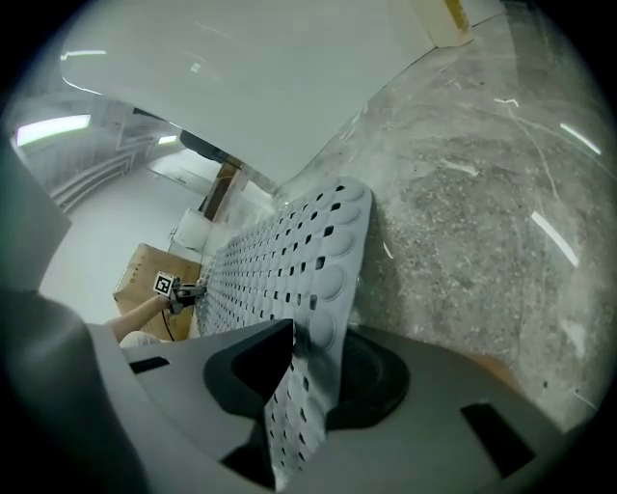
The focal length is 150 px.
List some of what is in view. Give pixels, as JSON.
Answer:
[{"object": "mat", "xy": [279, 260]}]

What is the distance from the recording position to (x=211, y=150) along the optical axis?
49.97 inches

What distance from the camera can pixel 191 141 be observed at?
1.09 m

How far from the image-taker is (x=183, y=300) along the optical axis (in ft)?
1.56

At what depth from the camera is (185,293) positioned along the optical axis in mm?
460

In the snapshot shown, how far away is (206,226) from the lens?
6.594 feet
